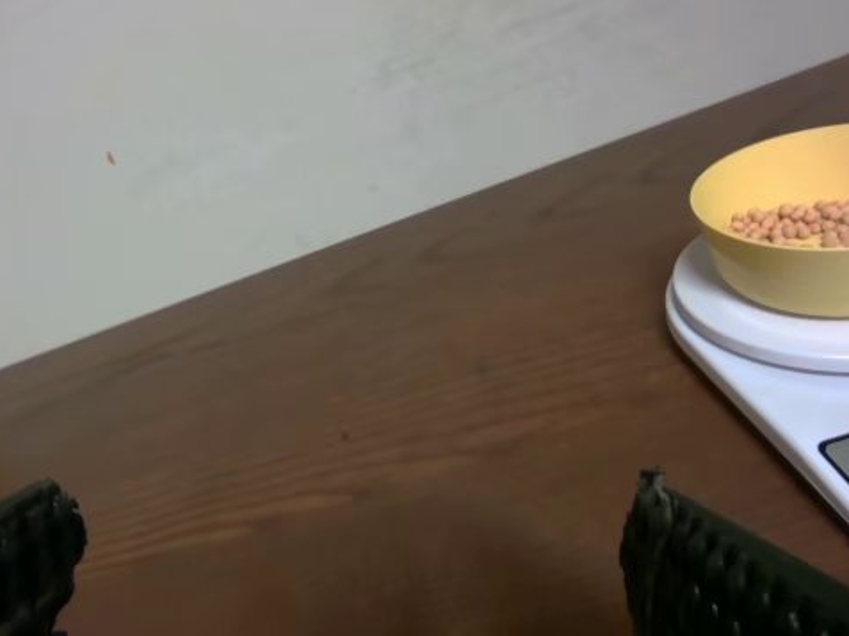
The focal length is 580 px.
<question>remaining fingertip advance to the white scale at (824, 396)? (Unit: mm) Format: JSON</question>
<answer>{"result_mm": 132}</answer>
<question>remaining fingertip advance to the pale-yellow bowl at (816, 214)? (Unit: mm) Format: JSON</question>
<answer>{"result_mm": 217}</answer>
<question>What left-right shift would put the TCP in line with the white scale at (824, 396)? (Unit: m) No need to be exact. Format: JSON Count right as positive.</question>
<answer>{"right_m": 0.20}</answer>
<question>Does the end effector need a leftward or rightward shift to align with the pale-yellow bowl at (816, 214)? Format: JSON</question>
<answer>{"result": "right"}</answer>
